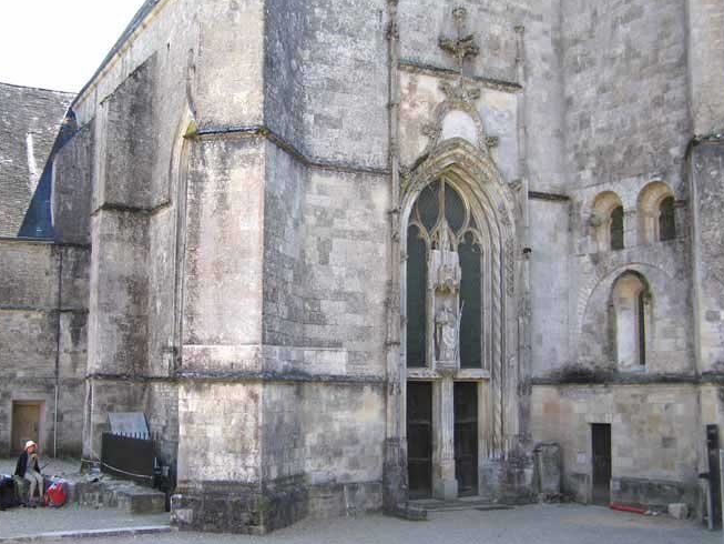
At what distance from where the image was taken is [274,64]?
576 inches

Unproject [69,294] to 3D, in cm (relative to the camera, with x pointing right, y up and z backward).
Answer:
(-765, -59, -2357)

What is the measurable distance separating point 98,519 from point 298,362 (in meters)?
3.97

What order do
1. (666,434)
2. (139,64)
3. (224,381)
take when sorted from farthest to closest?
(139,64), (666,434), (224,381)

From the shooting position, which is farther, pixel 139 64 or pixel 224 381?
pixel 139 64

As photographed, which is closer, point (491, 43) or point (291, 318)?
point (291, 318)

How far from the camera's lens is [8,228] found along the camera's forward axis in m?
23.6

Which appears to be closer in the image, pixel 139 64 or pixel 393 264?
pixel 393 264

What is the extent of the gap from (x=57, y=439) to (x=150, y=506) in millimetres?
9592

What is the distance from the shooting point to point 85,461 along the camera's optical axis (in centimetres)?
1824

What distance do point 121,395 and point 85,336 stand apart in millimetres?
5931

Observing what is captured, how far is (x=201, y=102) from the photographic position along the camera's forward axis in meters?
14.4

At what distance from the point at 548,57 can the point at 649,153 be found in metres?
3.33

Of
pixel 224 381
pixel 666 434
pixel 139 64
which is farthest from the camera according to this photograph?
pixel 139 64

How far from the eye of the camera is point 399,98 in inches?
666

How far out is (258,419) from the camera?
1341 centimetres

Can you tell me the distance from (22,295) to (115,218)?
625cm

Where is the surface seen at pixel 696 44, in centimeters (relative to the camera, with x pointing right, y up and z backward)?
(588, 398, -1584)

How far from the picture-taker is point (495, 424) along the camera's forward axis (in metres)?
17.4

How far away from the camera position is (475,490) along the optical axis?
57.0ft

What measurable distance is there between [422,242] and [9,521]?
28.6ft

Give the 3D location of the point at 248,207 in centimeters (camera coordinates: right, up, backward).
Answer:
(-175, 100, -1397)

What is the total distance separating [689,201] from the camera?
52.6 ft
